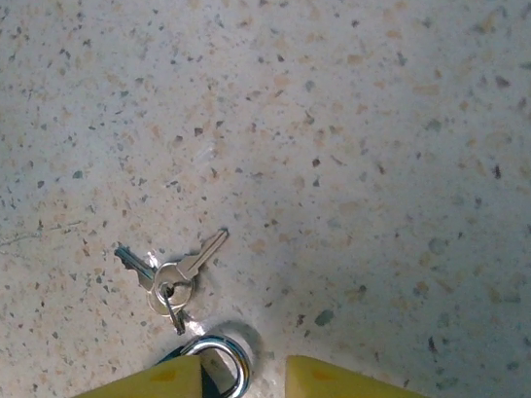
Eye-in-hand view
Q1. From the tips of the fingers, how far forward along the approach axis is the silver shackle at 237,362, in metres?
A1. It's 0.013 m.

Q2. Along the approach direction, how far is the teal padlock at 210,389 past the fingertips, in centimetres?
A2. Roughly 1.3 cm ahead of the tips.

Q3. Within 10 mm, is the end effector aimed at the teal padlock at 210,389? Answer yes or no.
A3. No

